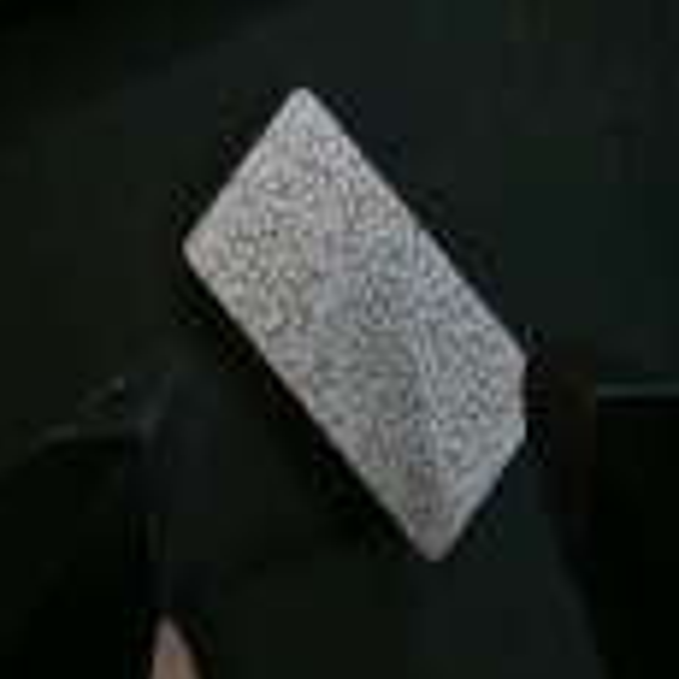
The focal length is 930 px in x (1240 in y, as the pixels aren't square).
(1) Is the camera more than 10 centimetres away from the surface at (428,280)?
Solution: yes
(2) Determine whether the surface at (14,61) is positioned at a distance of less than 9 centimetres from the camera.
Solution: no
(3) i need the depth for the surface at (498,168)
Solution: I'd say 21.7 centimetres.
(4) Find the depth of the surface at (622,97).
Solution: The camera is 21.8 centimetres from the surface at (622,97).
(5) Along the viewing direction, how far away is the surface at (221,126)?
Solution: 21.4 centimetres or so.
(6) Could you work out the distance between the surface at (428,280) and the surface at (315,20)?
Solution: roughly 5.8 centimetres
